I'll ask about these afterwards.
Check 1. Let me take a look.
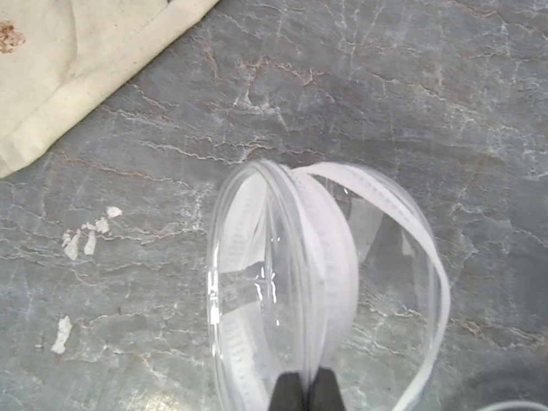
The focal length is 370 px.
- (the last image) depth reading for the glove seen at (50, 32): 22.0 cm.
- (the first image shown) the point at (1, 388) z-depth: 21.7 cm.
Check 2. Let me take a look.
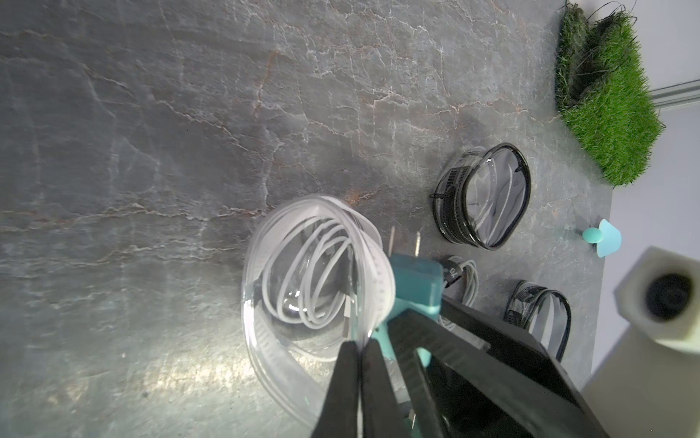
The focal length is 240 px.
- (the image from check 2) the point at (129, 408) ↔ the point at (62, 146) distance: 12.2 cm.
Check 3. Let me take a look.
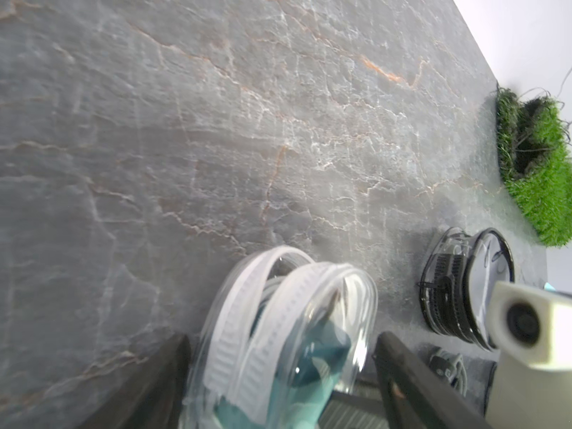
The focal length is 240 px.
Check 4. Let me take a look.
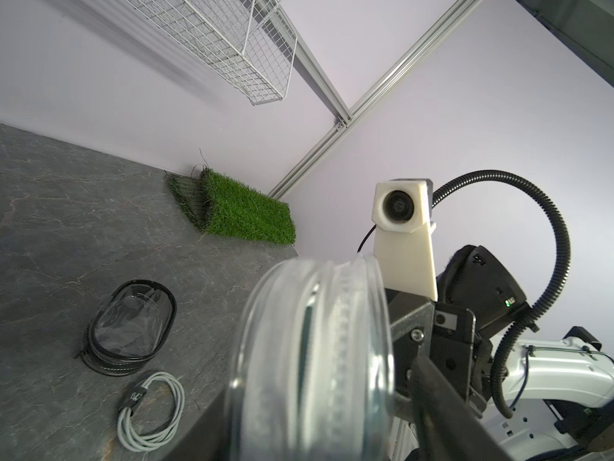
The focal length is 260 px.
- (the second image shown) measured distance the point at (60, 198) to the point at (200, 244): 5.7 cm.
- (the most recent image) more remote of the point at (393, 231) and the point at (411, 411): The point at (393, 231).
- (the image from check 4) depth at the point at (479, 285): 18.5 cm.
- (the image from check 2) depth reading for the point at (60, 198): 10.8 cm.
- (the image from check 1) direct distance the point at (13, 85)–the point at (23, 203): 6.4 cm.
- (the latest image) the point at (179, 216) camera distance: 55.4 cm.
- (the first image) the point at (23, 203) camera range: 22.2 cm.
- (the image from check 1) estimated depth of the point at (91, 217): 21.8 cm.
